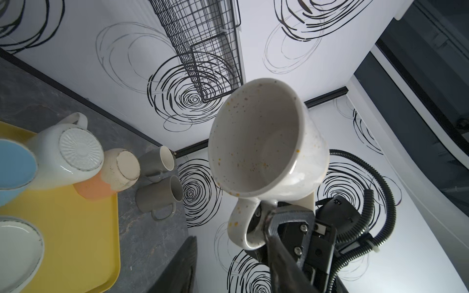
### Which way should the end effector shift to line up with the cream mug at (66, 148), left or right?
left

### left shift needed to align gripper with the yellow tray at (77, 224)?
Yes

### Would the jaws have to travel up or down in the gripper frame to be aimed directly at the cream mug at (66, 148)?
down

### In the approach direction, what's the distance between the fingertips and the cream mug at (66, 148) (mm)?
169

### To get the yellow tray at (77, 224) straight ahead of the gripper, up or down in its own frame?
down

